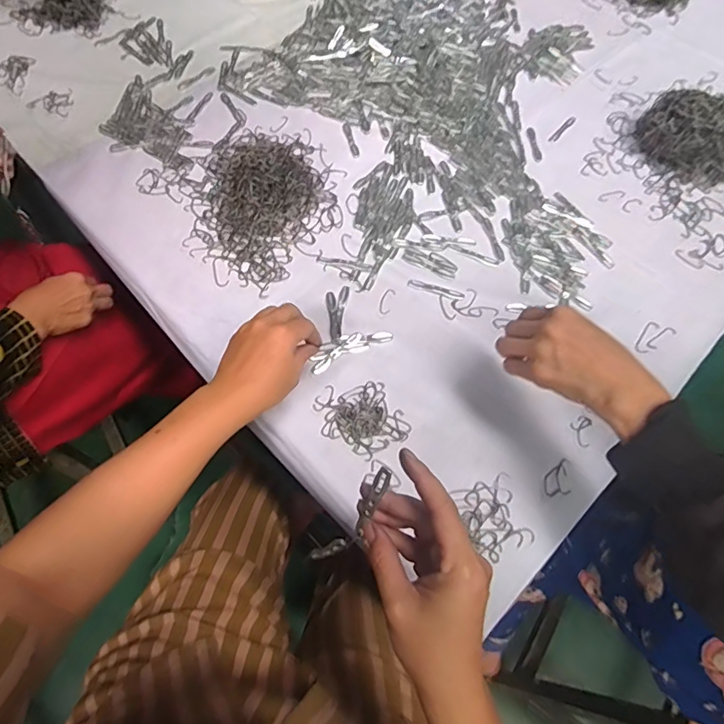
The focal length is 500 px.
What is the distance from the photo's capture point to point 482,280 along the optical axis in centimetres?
63.7

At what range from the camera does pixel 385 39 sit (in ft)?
2.604

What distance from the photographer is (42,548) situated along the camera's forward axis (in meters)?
0.338

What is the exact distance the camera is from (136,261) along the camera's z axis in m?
0.615

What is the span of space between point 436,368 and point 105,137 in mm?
565

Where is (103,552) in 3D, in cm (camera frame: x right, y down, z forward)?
(-19.0, 13.9, 35.9)

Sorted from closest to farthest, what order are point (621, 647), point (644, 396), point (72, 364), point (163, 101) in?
point (644, 396), point (72, 364), point (163, 101), point (621, 647)

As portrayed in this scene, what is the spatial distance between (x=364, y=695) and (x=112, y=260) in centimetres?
57.0

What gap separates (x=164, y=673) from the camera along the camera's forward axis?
0.450m

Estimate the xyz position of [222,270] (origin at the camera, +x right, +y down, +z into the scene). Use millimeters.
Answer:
(-173, -114, 608)

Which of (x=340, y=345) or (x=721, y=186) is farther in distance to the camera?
(x=721, y=186)

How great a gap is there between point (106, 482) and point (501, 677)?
1032 millimetres

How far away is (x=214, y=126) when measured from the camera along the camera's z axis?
2.333 feet

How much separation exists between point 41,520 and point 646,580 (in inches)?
25.24

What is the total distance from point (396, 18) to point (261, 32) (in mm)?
226

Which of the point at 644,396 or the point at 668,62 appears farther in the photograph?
the point at 668,62

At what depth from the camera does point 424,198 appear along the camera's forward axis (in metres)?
0.689

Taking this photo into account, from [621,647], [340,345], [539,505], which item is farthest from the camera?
[621,647]

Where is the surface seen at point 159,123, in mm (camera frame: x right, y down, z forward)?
(-294, -346, 698)

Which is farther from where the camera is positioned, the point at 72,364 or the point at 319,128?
the point at 319,128

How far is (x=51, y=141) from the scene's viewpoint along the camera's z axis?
0.682 m

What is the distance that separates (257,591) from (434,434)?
26.5cm

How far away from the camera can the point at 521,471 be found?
1.756ft
